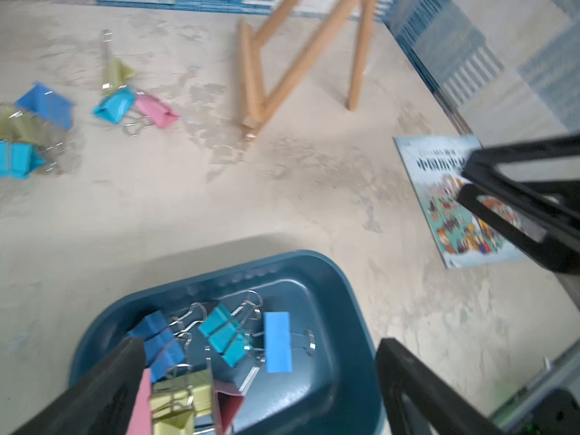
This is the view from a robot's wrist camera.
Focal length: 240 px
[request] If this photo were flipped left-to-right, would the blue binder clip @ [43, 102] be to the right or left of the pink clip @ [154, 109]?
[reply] Right.
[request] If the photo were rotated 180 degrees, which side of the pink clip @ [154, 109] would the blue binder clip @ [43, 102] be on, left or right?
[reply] Right.
